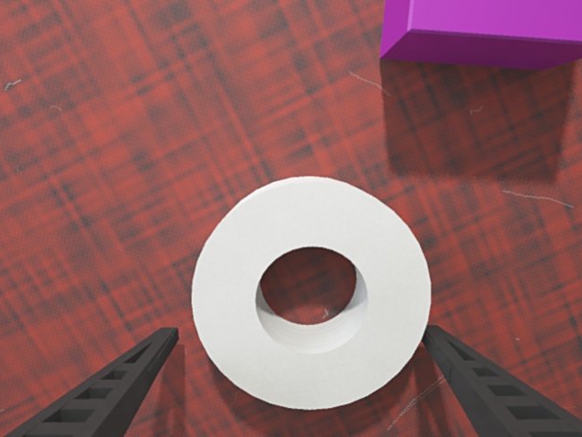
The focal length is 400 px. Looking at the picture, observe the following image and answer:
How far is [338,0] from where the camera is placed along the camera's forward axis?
11.8cm

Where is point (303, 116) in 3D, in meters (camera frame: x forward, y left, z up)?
(0.123, -0.004, 0.031)

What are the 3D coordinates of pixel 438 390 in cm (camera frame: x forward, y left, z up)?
(14.0, -5.1, -6.0)

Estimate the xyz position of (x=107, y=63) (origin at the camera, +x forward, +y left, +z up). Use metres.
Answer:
(0.120, 0.055, 0.046)

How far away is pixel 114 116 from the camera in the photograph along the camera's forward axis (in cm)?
12.3

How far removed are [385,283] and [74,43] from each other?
4.51 inches

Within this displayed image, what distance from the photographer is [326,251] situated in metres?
0.131

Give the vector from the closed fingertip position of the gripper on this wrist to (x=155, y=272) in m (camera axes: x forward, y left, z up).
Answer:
(0.004, 0.046, 0.018)

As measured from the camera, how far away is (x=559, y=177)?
0.418 ft

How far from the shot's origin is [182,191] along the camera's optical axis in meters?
0.127

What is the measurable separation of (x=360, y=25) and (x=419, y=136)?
37 millimetres

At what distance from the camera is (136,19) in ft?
0.387

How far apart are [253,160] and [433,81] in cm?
6.0

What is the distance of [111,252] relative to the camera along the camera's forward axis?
0.130 m

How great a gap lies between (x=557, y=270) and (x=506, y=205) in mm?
29

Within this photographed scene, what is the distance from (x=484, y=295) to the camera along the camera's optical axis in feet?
0.439

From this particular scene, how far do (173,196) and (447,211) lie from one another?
0.288 feet

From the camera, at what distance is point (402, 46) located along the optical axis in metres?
0.105

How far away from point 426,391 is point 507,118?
0.094 metres
